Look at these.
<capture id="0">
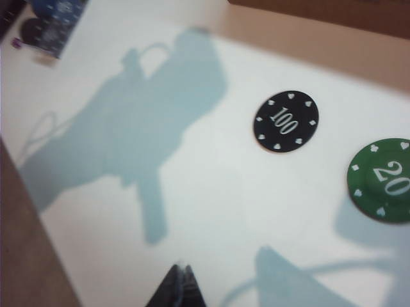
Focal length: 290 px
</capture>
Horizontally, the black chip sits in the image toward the right.
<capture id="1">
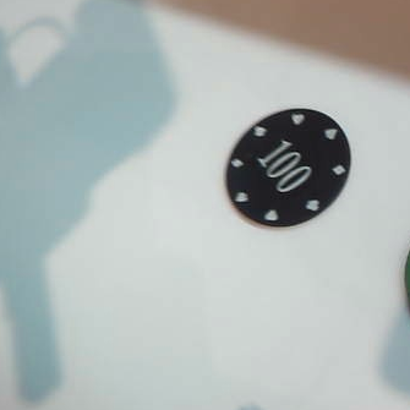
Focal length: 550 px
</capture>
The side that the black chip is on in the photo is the right.
